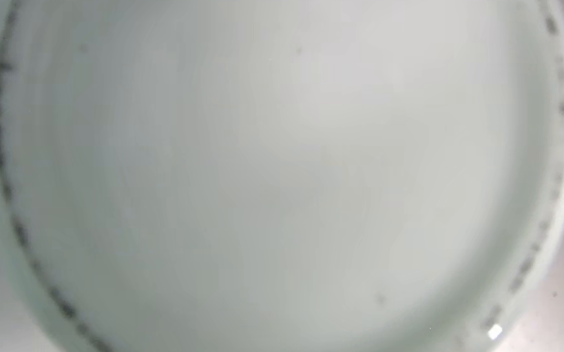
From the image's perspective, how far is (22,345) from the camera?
15.4 cm

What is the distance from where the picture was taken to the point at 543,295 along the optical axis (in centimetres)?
13.9

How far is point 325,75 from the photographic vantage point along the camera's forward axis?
56 mm

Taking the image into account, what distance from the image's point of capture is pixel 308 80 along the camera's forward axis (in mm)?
56

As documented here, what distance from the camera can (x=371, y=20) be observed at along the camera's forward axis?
0.06 meters

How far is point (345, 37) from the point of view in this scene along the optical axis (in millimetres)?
55

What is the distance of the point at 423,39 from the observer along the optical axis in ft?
0.18
